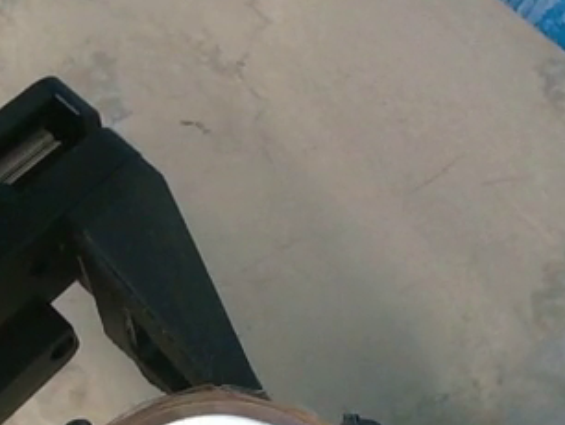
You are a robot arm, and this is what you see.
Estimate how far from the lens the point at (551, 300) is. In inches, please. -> 18.4 in.
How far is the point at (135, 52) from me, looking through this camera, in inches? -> 21.4 in.
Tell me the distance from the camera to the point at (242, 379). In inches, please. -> 5.2 in.
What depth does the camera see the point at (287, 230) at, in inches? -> 18.2 in.
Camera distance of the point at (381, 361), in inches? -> 16.4 in.
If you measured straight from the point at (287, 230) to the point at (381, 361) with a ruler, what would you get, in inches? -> 4.0 in.
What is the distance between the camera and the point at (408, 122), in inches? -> 21.5 in.
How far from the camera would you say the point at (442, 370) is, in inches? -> 16.5 in.
